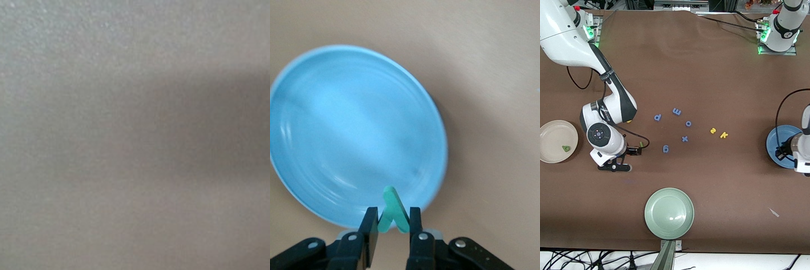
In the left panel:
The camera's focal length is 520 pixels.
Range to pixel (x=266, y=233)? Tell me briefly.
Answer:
The camera is 14.9 centimeters from pixel (x=266, y=233).
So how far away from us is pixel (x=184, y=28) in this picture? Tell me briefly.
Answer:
About 14.6 centimeters from the camera.
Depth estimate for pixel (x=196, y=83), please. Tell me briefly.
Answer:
Estimated at 14.7 centimeters.
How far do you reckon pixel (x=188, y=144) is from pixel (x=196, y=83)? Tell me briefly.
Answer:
Approximately 1.8 centimeters.
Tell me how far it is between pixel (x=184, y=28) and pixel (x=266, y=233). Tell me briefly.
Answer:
Best guess: 6.4 centimeters.
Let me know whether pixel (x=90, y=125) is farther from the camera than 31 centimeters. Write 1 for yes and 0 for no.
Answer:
0
